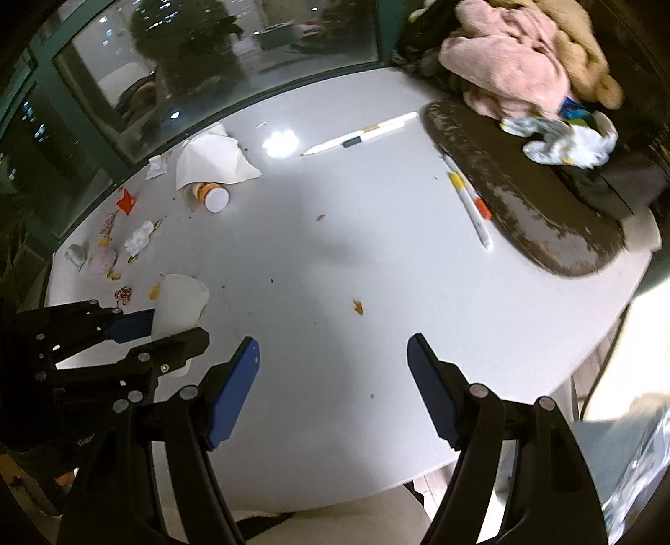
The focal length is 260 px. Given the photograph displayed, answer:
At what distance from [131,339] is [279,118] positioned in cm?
51.8

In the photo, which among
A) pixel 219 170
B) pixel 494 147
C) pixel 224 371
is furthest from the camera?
pixel 219 170

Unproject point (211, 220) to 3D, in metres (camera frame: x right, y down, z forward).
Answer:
(-0.194, -0.092, 0.372)

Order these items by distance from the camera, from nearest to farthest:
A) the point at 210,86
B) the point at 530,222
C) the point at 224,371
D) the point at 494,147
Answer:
the point at 224,371, the point at 530,222, the point at 494,147, the point at 210,86

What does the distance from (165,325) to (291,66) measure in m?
0.69

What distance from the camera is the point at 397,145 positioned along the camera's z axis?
1.226ft

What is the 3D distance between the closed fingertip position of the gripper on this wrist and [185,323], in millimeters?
87

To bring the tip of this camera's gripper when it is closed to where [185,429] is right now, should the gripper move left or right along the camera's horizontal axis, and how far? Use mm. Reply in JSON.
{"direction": "left", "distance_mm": 43}

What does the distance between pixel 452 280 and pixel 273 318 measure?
0.21 meters

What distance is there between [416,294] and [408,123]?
1.099 ft

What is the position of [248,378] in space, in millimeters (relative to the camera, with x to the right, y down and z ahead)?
(-36, 43, 99)

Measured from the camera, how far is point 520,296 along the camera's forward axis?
23.9 cm

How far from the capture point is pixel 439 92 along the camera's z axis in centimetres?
44.5

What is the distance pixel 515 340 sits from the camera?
8.70 inches

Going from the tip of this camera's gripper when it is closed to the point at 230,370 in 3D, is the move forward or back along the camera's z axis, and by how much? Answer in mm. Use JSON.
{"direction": "back", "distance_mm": 43}

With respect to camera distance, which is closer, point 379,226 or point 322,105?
point 379,226

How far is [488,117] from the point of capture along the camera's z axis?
320 mm

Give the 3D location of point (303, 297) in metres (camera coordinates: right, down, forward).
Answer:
(-0.033, 0.022, 0.288)

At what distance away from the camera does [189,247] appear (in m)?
0.36

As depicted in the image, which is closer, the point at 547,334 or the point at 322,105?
the point at 547,334

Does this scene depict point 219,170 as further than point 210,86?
No

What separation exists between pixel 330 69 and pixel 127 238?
0.66 meters

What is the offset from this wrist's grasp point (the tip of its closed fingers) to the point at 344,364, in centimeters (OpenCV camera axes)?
(1.1, 5.1, 11.9)

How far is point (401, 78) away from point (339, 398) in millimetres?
705

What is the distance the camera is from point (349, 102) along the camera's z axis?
1.511 feet

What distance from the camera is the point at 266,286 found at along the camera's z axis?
0.994 ft

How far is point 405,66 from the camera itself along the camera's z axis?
1.615 feet
